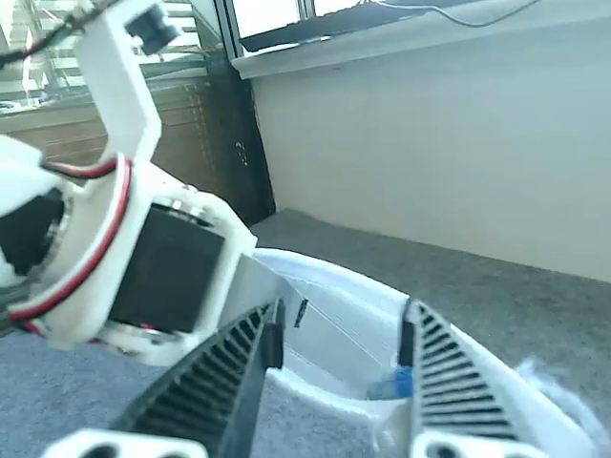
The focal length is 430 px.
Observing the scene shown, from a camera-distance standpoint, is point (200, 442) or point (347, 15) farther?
point (347, 15)

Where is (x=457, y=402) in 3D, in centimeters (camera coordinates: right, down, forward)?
(2.8, 3.4, 8.6)

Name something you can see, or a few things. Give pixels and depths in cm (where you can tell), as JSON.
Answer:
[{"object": "pale wall", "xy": [458, 134], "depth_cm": 47.5}, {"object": "pouch", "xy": [325, 329]}]

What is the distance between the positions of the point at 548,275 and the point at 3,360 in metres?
0.590

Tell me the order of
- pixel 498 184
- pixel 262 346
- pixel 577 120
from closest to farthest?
pixel 262 346
pixel 577 120
pixel 498 184

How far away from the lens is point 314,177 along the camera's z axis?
68.1 centimetres

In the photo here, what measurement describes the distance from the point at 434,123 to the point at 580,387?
303 millimetres

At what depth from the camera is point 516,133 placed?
42.9cm

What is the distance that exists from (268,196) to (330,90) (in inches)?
10.25

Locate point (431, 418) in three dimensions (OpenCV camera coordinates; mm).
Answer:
(22, 36, 82)

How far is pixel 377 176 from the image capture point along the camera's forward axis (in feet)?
1.921

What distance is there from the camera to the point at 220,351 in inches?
3.97

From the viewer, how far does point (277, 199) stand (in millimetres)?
781

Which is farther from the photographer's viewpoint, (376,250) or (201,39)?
(201,39)

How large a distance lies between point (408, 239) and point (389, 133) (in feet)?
0.478

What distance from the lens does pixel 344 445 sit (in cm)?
29.8

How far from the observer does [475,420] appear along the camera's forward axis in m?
0.082

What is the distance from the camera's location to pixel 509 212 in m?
0.472
